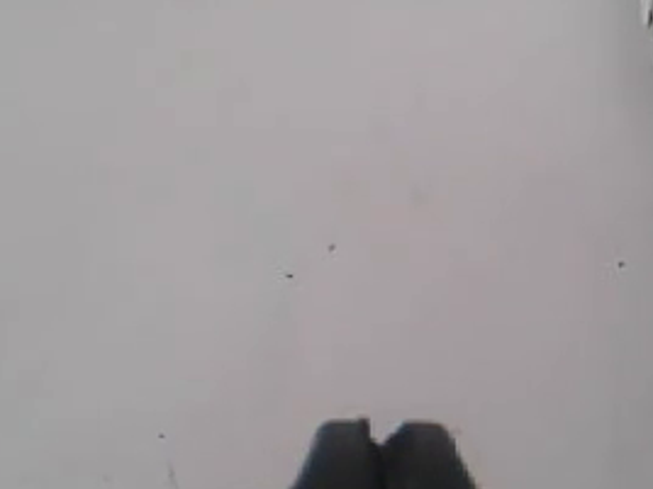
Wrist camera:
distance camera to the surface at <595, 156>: 14.2 in
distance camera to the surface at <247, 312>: 12.5 in
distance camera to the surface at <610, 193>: 13.7 in
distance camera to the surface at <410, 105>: 15.1 in
